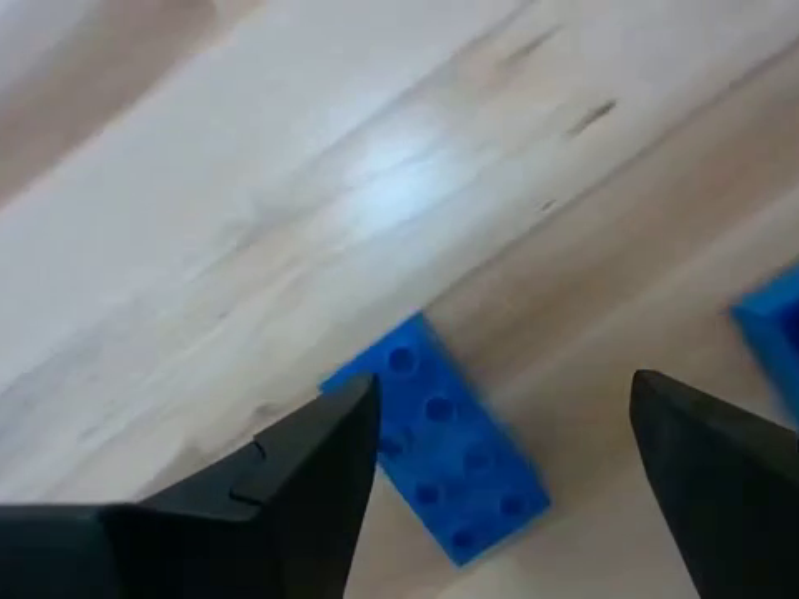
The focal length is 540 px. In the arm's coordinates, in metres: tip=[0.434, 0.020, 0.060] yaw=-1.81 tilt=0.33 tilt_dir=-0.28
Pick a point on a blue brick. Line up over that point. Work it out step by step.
Blue brick: pixel (441, 440)
Where the gripper would land: (487, 366)
Offset right in the image: about -0.013 m
Offset up in the image: about -0.019 m
Image right, in the arm's axes = (cos(yaw), sin(yaw)) = (cos(-1.81), sin(-1.81)) = (-0.237, -0.972)
Image up, in the arm's axes = (-sin(yaw), cos(yaw)) = (0.972, -0.237)
Move = offset right * image right + offset up * image up = -0.013 * (-0.237, -0.972) + (-0.019) * (0.972, -0.237) = (-0.015, 0.017) m
New position = tip + move = (0.434, 0.020) + (-0.015, 0.017) = (0.419, 0.037) m
Distance to move = sqrt((-0.015)^2 + 0.017^2) = 0.023 m
Already lined up (within 0.02 m)? 0.023 >= 0.02, so no
